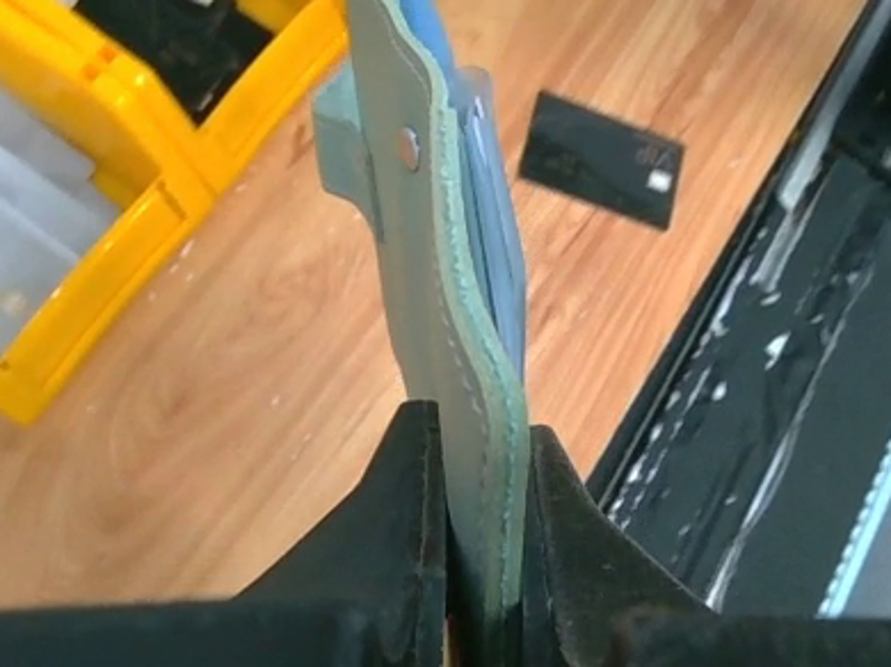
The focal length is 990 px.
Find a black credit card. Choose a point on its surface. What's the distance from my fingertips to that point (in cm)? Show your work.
Where the fingertips would meet: at (492, 439), depth ≈ 14.9 cm
Black credit card: at (597, 158), depth ≈ 51.2 cm
Ahead = object depth - fingertip depth = 51.2 - 14.9 = 36.3 cm
Right of the fingertips ≈ 5.3 cm
Down from the fingertips ≈ -10.0 cm
Distance = √(ahead² + right² + down²) = √(36.3² + 5.3² + (-10.0)²) = 38.0 cm
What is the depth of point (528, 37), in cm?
51.8
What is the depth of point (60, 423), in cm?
40.5
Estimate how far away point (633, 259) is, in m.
0.504
